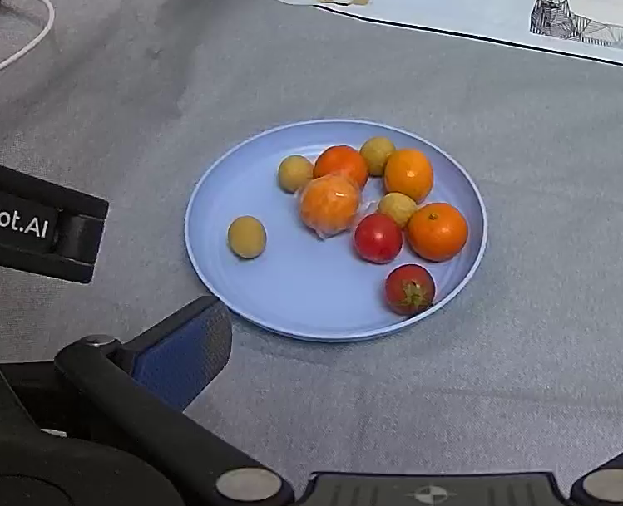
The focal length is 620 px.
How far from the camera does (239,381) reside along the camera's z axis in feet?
1.14

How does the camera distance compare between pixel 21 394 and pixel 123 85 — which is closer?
pixel 21 394

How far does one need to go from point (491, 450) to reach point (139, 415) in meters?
0.27

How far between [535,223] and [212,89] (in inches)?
11.81

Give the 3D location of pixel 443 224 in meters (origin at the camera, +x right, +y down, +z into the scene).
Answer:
(0.082, -0.017, 0.380)

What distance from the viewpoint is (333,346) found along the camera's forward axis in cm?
35.8

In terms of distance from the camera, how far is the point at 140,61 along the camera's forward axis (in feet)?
1.52

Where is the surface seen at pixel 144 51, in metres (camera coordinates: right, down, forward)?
(-0.136, -0.152, 0.462)

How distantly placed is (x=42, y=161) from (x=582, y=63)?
481 mm

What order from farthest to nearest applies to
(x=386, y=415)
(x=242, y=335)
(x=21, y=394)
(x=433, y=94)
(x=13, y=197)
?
1. (x=433, y=94)
2. (x=242, y=335)
3. (x=386, y=415)
4. (x=13, y=197)
5. (x=21, y=394)

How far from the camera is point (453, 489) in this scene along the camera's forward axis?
0.197ft

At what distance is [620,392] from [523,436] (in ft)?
0.21

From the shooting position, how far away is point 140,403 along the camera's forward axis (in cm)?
8.0

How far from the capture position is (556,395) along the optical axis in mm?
322

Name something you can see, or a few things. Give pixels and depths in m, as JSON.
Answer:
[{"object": "light blue plate", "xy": [272, 308], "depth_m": 0.378}]

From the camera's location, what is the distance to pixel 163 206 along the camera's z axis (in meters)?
0.45

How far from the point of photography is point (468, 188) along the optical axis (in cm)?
40.9

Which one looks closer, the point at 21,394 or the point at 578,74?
the point at 21,394
